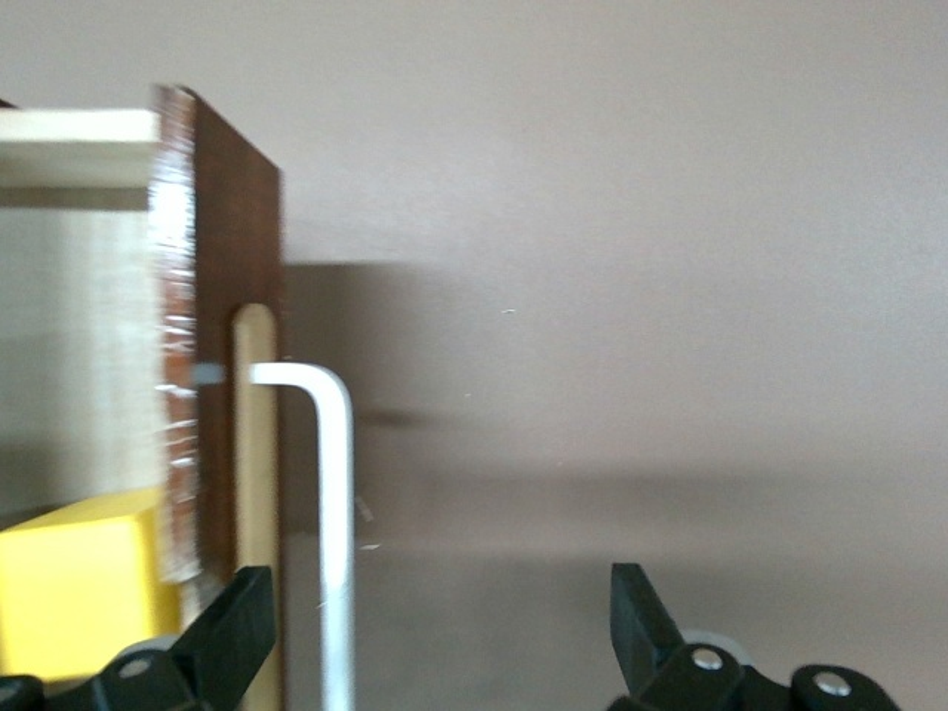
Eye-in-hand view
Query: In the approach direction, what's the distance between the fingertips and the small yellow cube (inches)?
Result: about 0.5 inches
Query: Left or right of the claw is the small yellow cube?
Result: left
